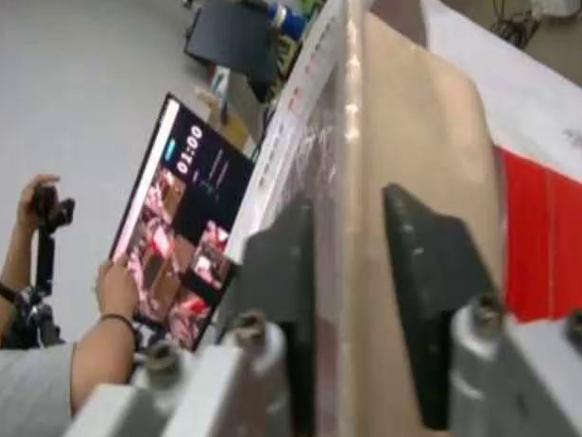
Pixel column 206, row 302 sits 1.46 m from the camera.
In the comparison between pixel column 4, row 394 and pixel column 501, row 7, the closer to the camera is pixel column 4, row 394.
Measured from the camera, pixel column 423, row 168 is 0.16 m away.
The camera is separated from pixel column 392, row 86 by 0.16 m.
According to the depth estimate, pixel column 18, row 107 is 3.82 m from the camera.
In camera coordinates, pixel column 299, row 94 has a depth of 0.44 m.
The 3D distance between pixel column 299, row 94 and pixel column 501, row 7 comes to 1.91 m.
